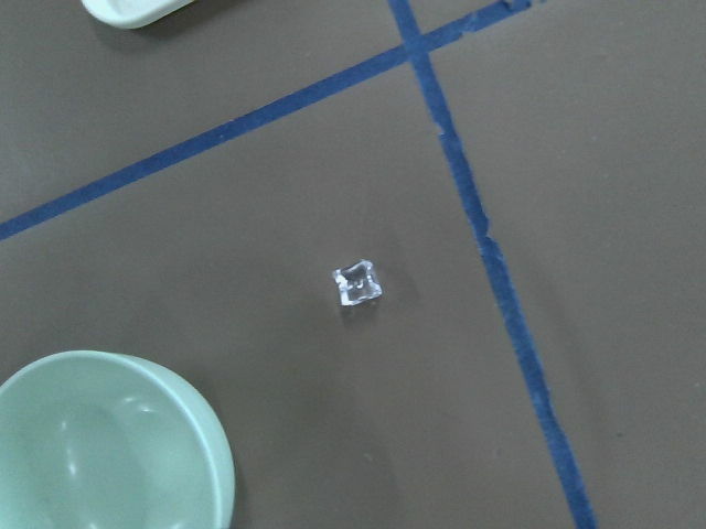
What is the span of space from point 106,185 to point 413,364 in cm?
20.4

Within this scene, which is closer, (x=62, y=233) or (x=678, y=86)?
(x=678, y=86)

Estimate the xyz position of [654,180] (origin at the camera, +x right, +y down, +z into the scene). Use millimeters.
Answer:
(141, -39, 240)

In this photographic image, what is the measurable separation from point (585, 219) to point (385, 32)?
140mm

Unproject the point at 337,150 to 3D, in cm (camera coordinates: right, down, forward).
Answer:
(-0.9, -6.0, 27.1)

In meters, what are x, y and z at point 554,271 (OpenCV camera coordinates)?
(0.097, 0.004, 0.248)

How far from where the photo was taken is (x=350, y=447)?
0.265 metres

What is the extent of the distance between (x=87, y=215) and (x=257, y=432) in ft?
0.530

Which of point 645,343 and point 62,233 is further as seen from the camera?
point 62,233

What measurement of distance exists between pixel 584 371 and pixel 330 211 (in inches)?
5.85

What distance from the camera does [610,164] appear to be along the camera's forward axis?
0.800 ft

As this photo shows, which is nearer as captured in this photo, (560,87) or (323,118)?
(560,87)

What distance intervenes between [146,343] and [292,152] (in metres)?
0.136

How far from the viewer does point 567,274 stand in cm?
24.6

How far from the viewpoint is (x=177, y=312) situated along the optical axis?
11.30 inches

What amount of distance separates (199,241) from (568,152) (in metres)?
0.199

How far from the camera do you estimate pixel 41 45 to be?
0.312 meters

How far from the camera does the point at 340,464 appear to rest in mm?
266

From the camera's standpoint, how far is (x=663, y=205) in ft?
0.783

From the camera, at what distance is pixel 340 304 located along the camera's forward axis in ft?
0.880

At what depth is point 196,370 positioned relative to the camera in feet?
0.930
